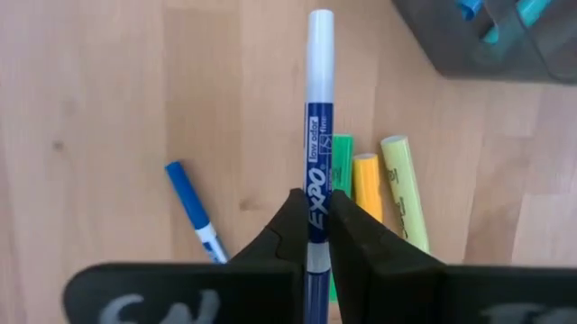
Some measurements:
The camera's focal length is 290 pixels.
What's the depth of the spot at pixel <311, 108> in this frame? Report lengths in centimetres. roughly 10.0 centimetres
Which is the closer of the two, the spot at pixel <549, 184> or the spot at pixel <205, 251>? the spot at pixel <205, 251>
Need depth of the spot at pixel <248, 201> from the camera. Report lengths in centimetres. roughly 20.2 centimetres
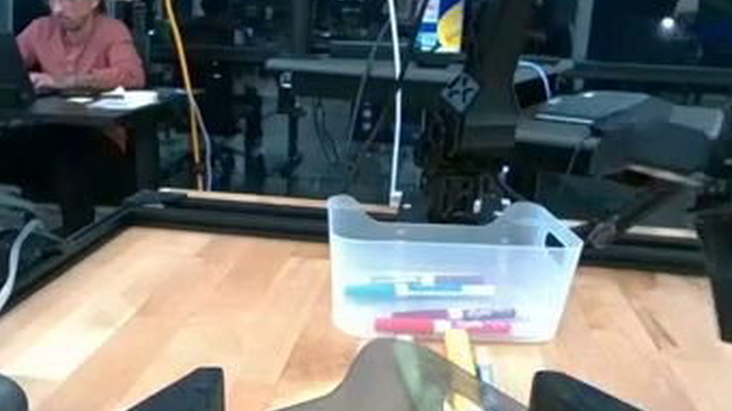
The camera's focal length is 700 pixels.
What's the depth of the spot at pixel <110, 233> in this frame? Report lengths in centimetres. roughly 70.3 centimetres
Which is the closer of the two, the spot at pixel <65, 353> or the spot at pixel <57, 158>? the spot at pixel <65, 353>
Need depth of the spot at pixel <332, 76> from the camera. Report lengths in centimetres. roughly 122.5 centimetres
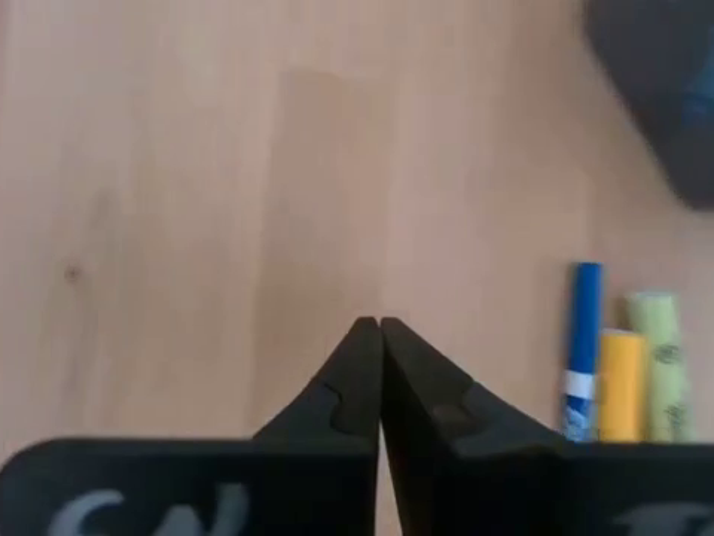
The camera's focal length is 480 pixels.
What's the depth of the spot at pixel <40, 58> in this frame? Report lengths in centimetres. roughly 15.6 centimetres
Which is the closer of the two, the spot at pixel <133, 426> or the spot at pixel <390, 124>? the spot at pixel <133, 426>
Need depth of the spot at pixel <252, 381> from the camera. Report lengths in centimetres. roughly 17.3 centimetres
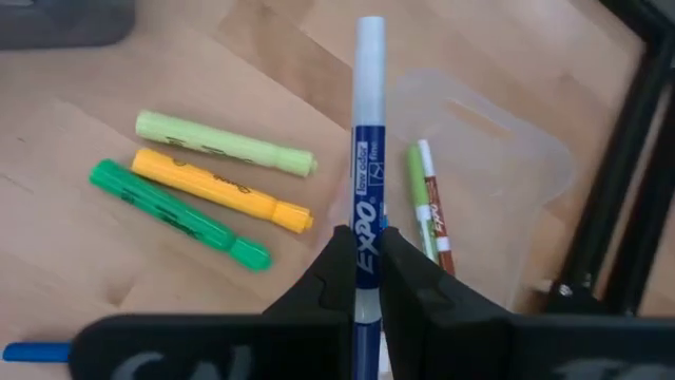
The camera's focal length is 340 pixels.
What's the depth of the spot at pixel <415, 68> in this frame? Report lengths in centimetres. roughly 30.0 centimetres
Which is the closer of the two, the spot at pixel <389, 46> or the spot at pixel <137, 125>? the spot at pixel <137, 125>
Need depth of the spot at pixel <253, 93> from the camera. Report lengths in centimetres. roughly 25.6 centimetres
